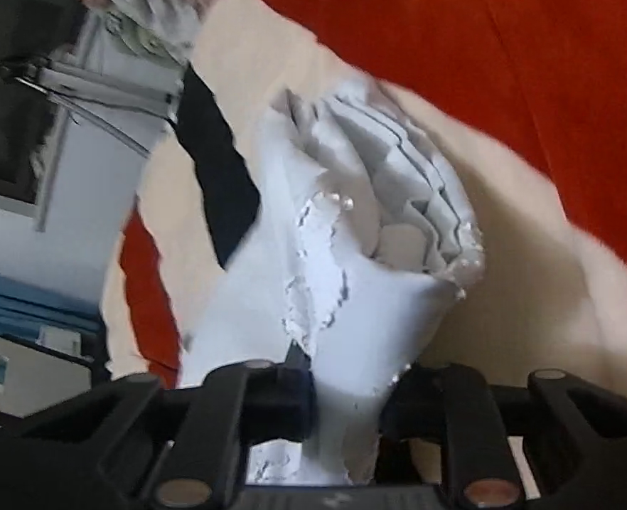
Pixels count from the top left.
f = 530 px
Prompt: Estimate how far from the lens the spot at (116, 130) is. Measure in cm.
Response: 148.6 centimeters

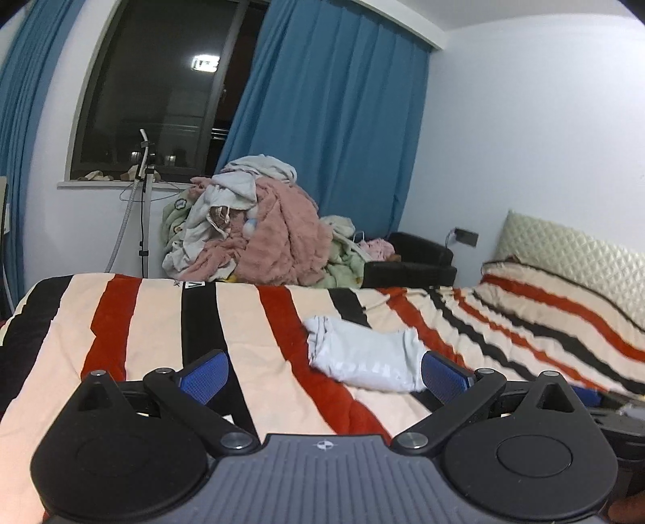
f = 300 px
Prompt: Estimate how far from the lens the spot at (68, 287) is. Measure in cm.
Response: 52.1 centimeters

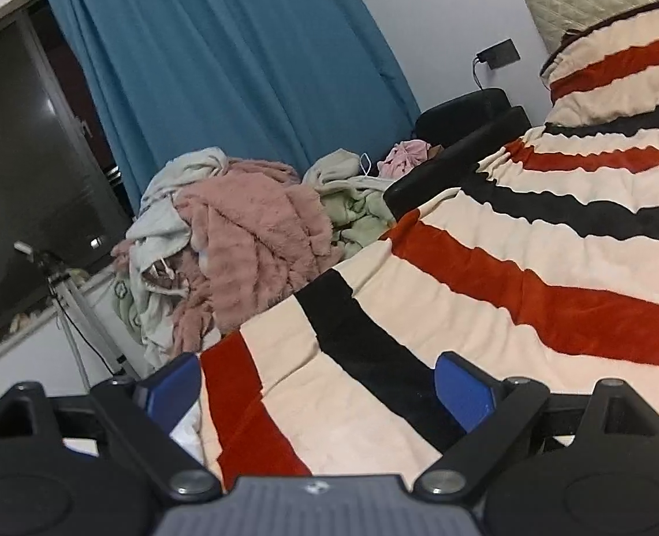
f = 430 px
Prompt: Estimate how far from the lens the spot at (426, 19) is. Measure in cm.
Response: 162.8 centimeters

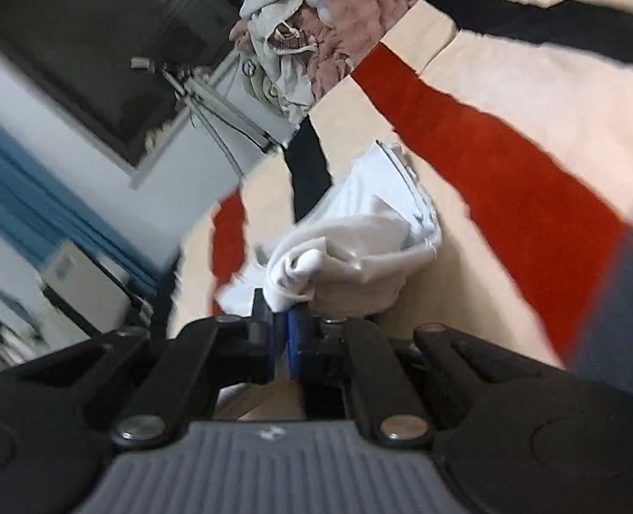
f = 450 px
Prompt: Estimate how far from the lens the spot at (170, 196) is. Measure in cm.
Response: 207.0 centimeters

